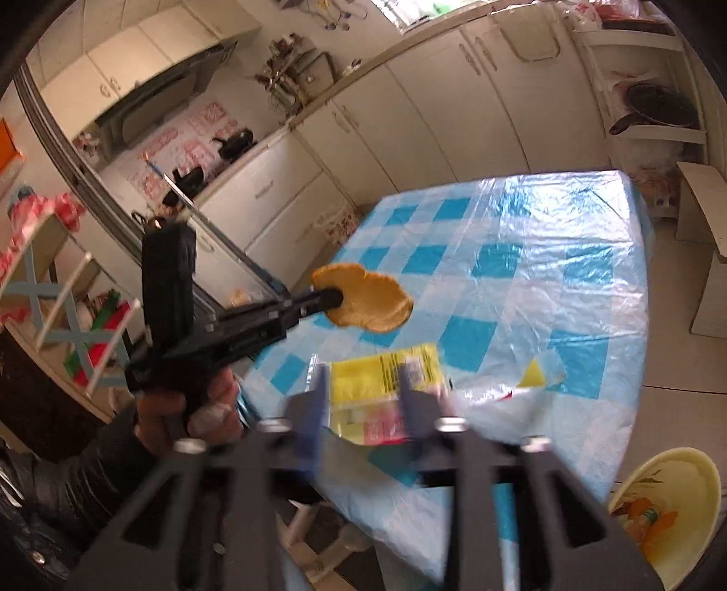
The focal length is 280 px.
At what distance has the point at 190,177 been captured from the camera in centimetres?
115.5

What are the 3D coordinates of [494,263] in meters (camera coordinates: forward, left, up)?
(0.295, -0.149, 0.047)

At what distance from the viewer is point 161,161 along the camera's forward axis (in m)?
1.31

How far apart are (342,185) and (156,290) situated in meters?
1.63

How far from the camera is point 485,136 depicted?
89.8cm

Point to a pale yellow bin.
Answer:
[668, 505]

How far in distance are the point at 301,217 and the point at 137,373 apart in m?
1.46

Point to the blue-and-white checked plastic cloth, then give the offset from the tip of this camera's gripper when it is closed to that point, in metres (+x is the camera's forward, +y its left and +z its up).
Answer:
(523, 282), offset (0.124, -0.162, 0.059)

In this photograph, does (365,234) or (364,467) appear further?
(365,234)

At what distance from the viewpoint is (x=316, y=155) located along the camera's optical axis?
1476 mm

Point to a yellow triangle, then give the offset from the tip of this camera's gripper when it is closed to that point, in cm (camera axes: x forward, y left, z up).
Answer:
(539, 375), offset (5.6, -13.7, -2.0)

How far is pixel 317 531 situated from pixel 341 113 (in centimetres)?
167.7

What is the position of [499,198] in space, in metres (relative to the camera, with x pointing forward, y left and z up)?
(0.361, -0.202, 0.159)

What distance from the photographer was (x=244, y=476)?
0.194 ft

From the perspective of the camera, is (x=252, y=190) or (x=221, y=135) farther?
(x=221, y=135)

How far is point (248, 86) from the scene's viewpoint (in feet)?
5.00

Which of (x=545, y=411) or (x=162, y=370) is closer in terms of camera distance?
(x=162, y=370)

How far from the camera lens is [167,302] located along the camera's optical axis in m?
0.14

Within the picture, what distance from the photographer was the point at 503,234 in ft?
1.03

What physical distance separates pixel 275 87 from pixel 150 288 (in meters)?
2.13
